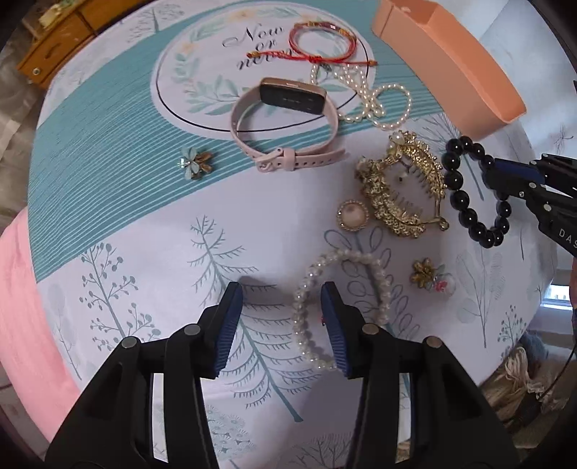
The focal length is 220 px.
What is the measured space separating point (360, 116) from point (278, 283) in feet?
0.410

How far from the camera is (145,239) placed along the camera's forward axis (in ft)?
0.430

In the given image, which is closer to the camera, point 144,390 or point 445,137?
point 144,390

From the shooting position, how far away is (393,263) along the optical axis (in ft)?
0.424

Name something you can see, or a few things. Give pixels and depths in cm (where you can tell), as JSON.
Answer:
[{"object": "pink-strap watch", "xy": [284, 119], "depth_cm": 13.9}, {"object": "pearl necklace", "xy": [375, 97]}, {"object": "pink blanket", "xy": [21, 288]}, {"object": "red cord bracelet", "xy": [320, 47]}, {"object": "clear pearl bracelet", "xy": [339, 299]}, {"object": "round pearl brooch", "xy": [352, 215], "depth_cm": 13.0}]

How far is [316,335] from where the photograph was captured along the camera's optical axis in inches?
4.93

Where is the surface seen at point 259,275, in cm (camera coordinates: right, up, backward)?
(-1.4, -2.9, -12.9)

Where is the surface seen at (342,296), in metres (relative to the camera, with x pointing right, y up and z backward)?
(0.037, -0.043, -0.128)

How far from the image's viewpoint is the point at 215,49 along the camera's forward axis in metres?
0.148

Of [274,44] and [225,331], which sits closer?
[225,331]

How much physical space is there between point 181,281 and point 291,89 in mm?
139

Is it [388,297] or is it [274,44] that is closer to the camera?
[388,297]

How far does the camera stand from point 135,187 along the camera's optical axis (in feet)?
0.443

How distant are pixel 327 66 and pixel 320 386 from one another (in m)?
0.240

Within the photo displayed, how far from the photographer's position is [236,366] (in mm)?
123

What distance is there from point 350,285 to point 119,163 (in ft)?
0.636

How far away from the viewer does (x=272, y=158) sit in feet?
0.386

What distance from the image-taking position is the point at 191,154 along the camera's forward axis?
12.0cm
